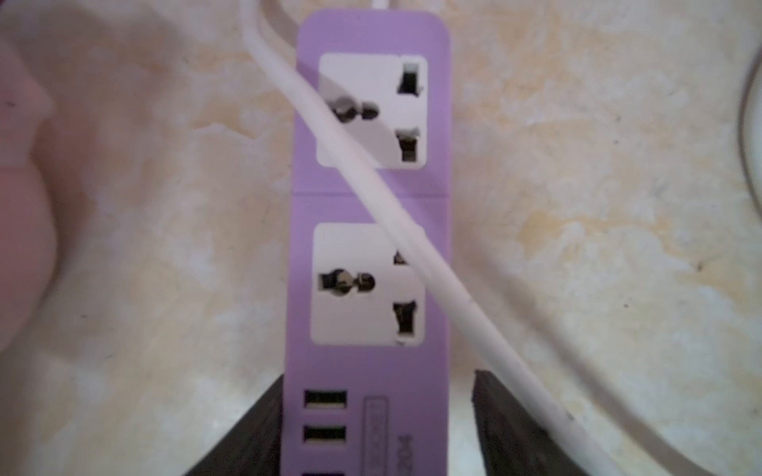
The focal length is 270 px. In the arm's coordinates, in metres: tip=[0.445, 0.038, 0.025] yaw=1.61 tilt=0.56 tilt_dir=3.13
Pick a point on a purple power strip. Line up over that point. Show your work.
Purple power strip: at (387, 423)
Going straight down, the gripper lands at: (385, 386)
Offset right in the picture ~ 0.000 m
Offset up in the picture ~ 0.000 m
Picture right, in the arm's axes = (cos(yaw), sin(yaw)) = (cos(1.61), sin(1.61)) = (-0.039, 0.999)
Picture up, in the arm's axes = (-sin(yaw), cos(yaw)) = (-0.999, -0.039)
Move = offset right * picture right + offset up * picture up = 0.000 * (-0.039, 0.999) + 0.000 * (-0.999, -0.039) = (0.000, 0.000) m
New position = tip + move = (0.445, 0.038) + (0.000, 0.000) = (0.445, 0.038) m
Distance to move = sqrt(0.000**2 + 0.000**2) = 0.000 m
Lined up already (within 0.02 m)? 0.000 < 0.02, so yes
